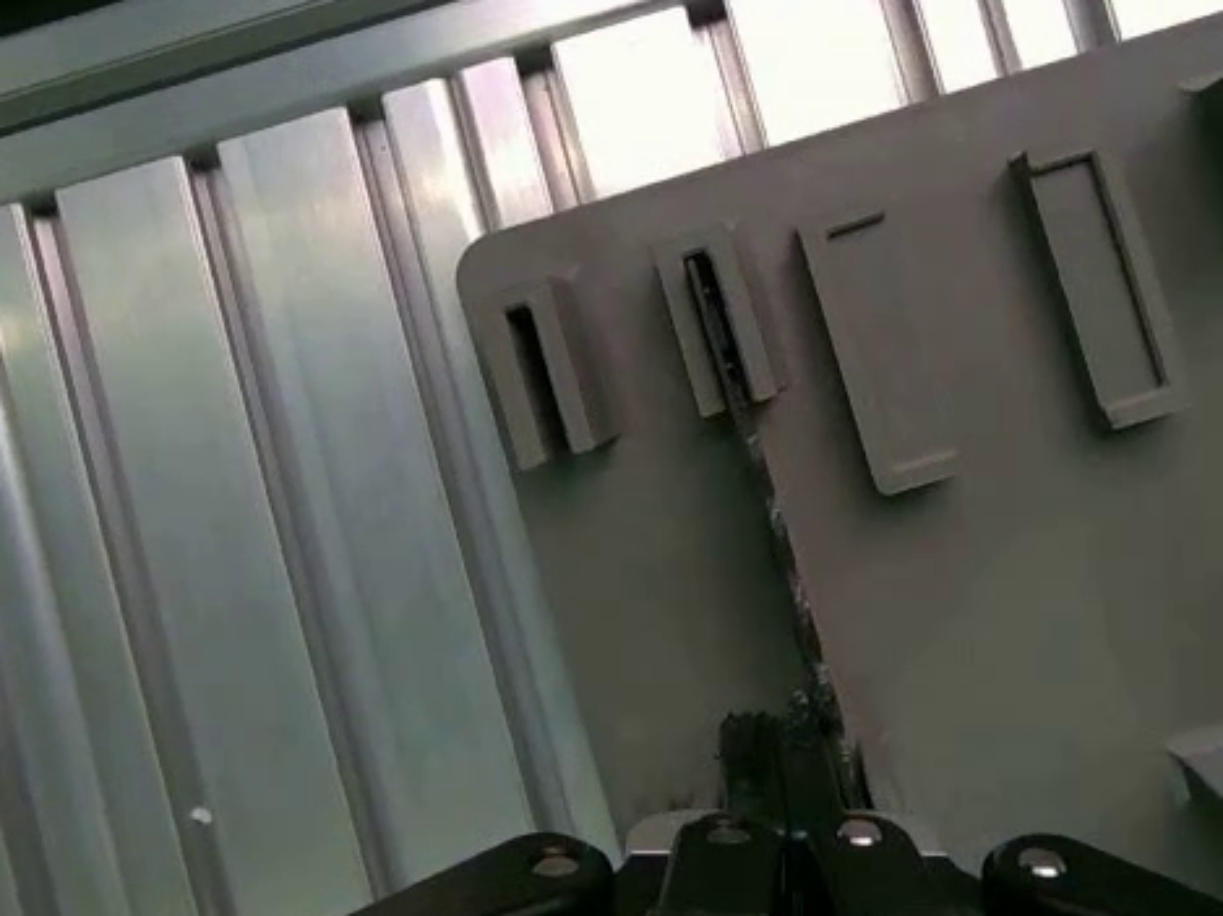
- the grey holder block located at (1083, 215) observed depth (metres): 0.206
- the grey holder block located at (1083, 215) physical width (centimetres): 1.9
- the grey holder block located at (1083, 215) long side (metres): 0.055
